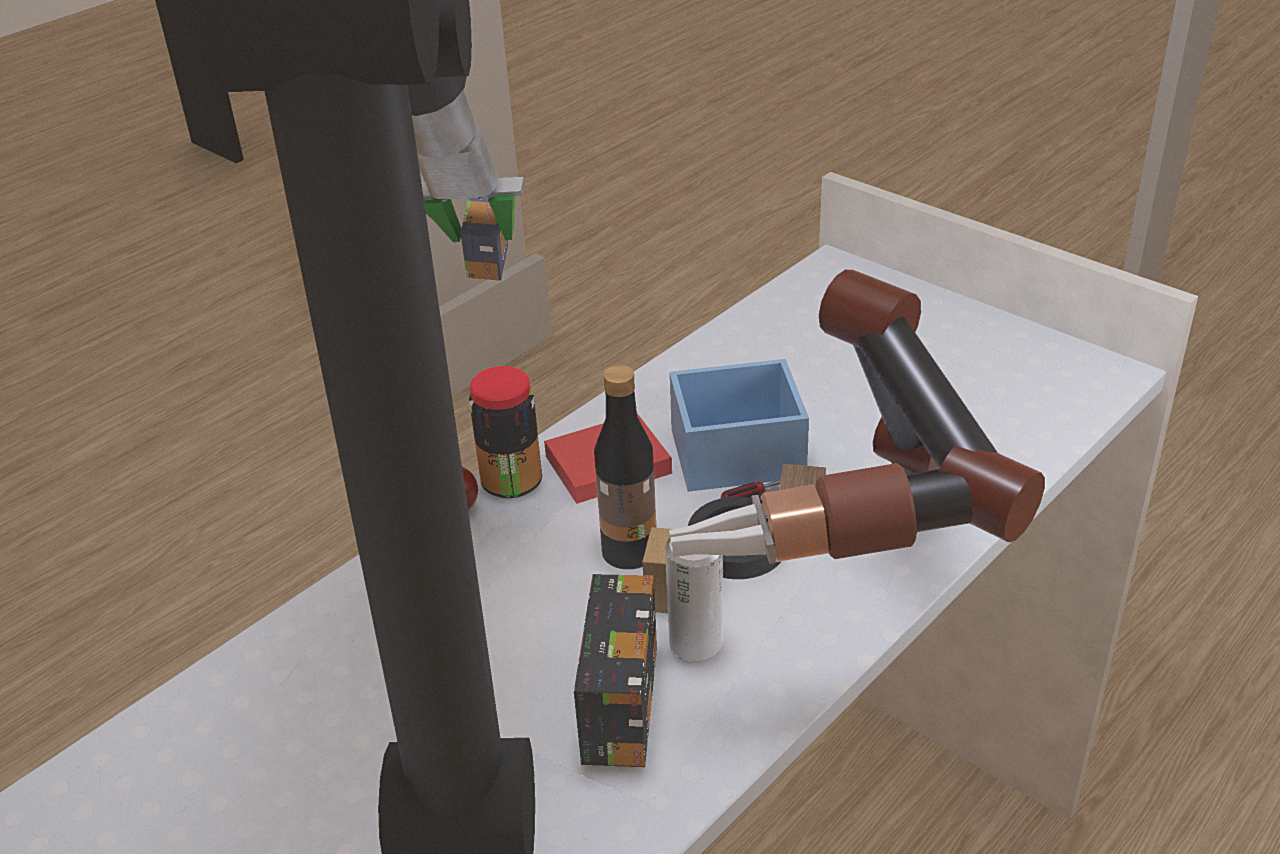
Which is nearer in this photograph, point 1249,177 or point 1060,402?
point 1060,402

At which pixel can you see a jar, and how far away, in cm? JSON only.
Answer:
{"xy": [505, 431], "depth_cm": 149.6}

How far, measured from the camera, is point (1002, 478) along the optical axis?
1135mm

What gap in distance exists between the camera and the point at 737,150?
421.9cm

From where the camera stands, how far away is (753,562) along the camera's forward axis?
1.427 metres

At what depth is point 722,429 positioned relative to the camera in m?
1.510

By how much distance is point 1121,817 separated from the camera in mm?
2228

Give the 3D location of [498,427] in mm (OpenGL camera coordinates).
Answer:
(-153, -1, -1493)

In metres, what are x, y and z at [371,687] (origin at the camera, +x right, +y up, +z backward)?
(-0.261, -0.253, -1.340)

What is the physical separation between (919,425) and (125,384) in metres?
2.608

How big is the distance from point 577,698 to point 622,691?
4.1cm

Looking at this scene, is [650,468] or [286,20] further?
[650,468]

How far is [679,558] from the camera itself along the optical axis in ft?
4.174

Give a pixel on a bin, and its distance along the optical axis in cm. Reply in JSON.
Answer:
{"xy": [738, 442], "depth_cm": 152.4}

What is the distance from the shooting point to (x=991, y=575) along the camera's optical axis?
208.2cm

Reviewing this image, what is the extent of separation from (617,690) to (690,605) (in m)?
0.138

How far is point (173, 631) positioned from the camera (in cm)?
265.5

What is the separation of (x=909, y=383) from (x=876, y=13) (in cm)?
419.3

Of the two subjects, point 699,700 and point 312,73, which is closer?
point 312,73
